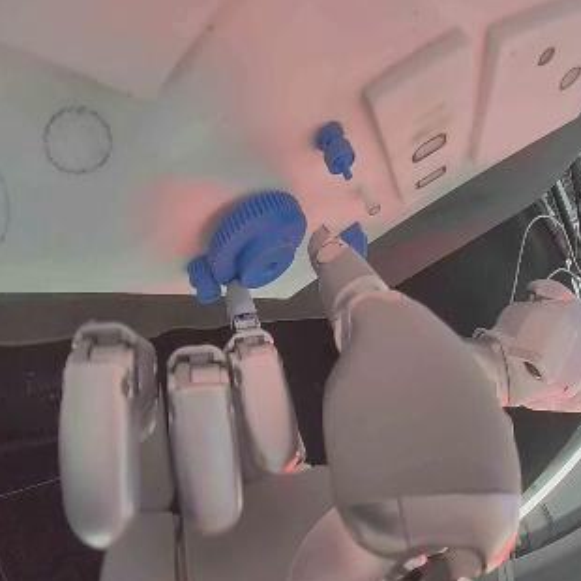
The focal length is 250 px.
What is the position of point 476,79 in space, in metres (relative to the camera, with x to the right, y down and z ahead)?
(0.097, -0.095, 0.097)

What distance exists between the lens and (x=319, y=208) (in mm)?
173

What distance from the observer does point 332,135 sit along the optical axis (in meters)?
0.111

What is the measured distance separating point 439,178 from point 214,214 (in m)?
0.169

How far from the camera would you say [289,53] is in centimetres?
7.4

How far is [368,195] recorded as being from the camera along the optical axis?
0.538 ft

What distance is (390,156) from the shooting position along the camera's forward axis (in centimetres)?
13.2

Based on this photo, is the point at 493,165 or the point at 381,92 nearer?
the point at 381,92

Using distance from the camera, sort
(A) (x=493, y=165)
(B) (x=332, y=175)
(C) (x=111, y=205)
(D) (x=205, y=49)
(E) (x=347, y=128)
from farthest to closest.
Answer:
(A) (x=493, y=165) → (B) (x=332, y=175) → (E) (x=347, y=128) → (C) (x=111, y=205) → (D) (x=205, y=49)

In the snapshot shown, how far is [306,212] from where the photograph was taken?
17.1 centimetres

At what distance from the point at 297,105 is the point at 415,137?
0.238ft

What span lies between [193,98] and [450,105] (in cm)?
12.4

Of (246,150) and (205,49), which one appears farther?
(246,150)

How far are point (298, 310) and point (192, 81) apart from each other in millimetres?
363

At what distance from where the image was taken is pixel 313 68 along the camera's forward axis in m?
0.082

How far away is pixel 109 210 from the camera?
95 mm

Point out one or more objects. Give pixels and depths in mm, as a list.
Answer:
- small blue peg (332, 148): 109 mm
- blue gear (255, 238): 137 mm

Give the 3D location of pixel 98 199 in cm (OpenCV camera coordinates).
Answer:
(-8.0, -3.2, 8.7)
